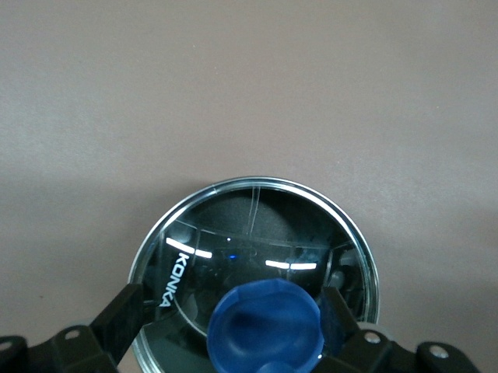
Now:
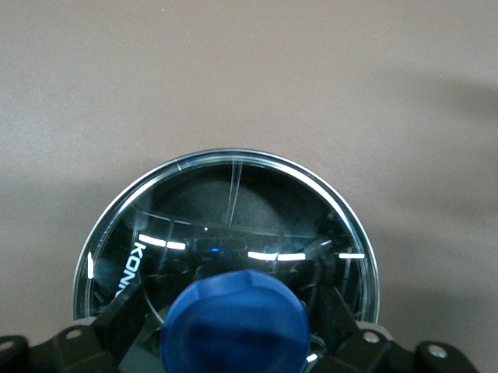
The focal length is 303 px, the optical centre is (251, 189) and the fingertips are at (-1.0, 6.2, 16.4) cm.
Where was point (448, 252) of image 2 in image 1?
[444, 264]
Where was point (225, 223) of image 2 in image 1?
[245, 234]
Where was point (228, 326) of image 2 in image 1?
[260, 324]
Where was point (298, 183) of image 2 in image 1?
[313, 204]
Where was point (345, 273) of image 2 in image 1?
[351, 281]
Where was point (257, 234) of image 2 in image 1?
[272, 244]
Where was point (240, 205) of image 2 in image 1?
[258, 219]
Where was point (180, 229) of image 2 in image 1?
[206, 238]
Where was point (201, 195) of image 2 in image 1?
[224, 209]
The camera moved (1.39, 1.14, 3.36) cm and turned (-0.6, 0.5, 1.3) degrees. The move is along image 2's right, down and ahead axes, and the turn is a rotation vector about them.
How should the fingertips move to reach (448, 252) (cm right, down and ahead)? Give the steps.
In image 1: (444, 264)
Lens distortion: small
Corrected for the turn = (444, 264) rotated by (0.6, -0.5, -1.3) degrees = (441, 256)
Shift in x = 441 − 448 = -7 px, too small to triangulate
Estimated depth ≈ 27.4 cm
Right of the camera ≈ 18.1 cm
Down from the camera ≈ 5.8 cm
Offset = (right, down, depth) − fingertips = (18.1, 5.8, 27.4) − (-1.0, 6.2, 16.4) = (19.1, -0.4, 11.0) cm
If I closed now, would that point be between the fingertips? no
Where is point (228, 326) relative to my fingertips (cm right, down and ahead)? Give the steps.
In image 1: (260, 324)
Lens distortion: small
Corrected for the turn = (260, 324) rotated by (0.6, -0.5, -1.3) degrees = (260, 320)
Shift in x = 260 − 228 = 32 px
Pixels from centre = 260 − 251 = 9 px
Depth = (focal length × move right − pixels from centre × move ahead) / shift = (303 × 1.39 − 9 × 3.36) / 32 = (421.17 − 30.24) / 32 = 390.93 / 32 = 12.2 cm
Right of the camera = (x − centre x) × depth / focal length = (228 − 251) × 12.2 / 303 = -0.9 cm
Down from the camera = (y − centre y) × depth / focal length = (326 − 189) × 12.2 / 303 = 5.5 cm
Offset = (right, down, depth) − fingertips = (-0.9, 5.5, 12.2) − (-1.0, 6.2, 16.4) = (0.1, -0.7, -4.2) cm
If I closed now, would that point be between the fingertips? maybe
